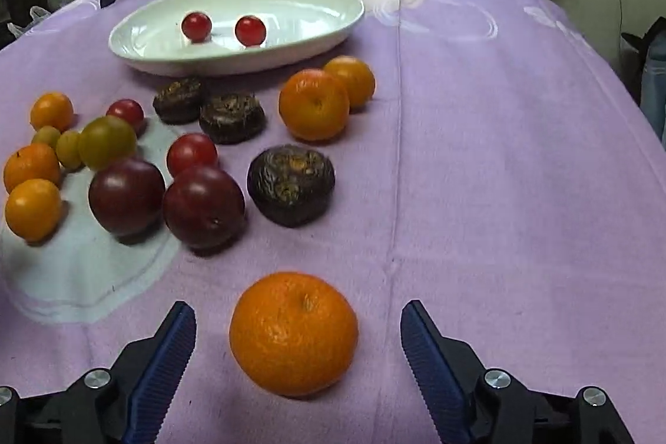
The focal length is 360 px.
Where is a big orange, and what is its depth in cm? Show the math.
Location: (312, 100)
Opposite edges: (278, 105), (349, 105)
Size in pixels = 349 - 278 = 71 px
True size ≈ 4.3 cm
Distance from the camera = focal length · true size / size in pixels = 360 · 4.3 / 71 = 21.8 cm
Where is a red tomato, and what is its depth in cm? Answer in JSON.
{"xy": [191, 151], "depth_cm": 19.0}
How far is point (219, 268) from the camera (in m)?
0.168
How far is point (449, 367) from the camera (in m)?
0.078
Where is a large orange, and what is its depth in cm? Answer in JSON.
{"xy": [292, 331], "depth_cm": 11.2}
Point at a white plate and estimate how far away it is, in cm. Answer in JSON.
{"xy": [305, 15], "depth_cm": 35.2}
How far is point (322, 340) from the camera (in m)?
0.111
